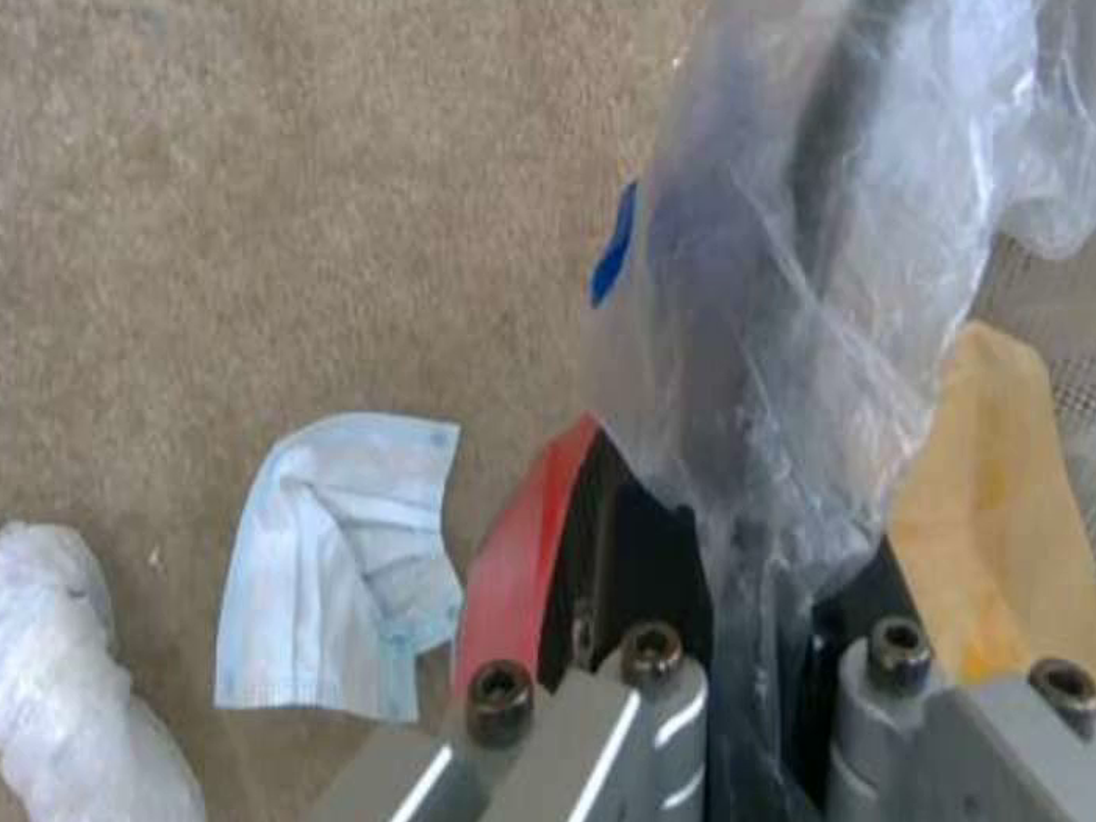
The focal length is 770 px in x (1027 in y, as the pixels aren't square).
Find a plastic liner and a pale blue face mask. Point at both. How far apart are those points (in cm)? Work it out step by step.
Plastic liner: at (813, 263), depth ~ 10.3 cm
Pale blue face mask: at (344, 586), depth ~ 35.6 cm
Offset in the image plane ~ 17.7 cm
Depth offset = 35.6 - 10.3 = 25.3 cm
Straight-line distance = sqrt(offset in the image plane**2 + depth offset**2) = sqrt(17.7**2 + 25.3**2) = 30.9 cm
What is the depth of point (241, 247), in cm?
37.8
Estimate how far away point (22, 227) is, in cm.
35.0
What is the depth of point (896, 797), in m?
0.093
